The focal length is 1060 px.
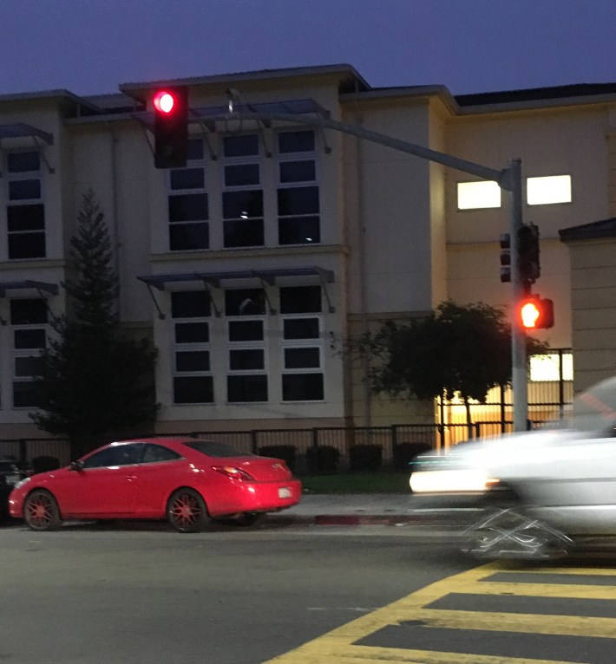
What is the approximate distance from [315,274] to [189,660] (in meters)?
21.4

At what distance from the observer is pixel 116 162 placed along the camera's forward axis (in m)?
30.9

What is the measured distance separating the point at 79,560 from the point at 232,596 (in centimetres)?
343

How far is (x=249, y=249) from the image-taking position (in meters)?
28.9

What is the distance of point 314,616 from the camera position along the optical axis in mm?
8422

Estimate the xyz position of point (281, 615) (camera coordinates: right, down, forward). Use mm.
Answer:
(-212, 2271, 8500)

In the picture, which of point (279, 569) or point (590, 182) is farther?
point (590, 182)

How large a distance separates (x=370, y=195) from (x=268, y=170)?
2.88 metres

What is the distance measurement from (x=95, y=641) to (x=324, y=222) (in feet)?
70.6

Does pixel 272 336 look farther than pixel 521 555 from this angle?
Yes

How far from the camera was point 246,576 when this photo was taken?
1062 cm

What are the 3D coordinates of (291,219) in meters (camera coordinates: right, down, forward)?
(-0.46, -3.05, 28.91)

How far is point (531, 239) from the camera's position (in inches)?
619

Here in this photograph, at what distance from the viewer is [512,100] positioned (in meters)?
31.8

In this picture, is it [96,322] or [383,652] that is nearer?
[383,652]

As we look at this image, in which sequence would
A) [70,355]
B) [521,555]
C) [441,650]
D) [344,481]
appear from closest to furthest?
[441,650], [521,555], [344,481], [70,355]

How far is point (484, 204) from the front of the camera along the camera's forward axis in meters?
30.5

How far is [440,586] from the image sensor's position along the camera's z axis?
377 inches

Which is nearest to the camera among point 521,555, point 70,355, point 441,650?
point 441,650

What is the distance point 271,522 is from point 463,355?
10.3m

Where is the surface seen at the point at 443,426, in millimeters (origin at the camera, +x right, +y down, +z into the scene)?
(3362, 2352, 26328)

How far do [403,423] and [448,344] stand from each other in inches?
143

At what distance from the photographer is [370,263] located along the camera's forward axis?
95.7ft
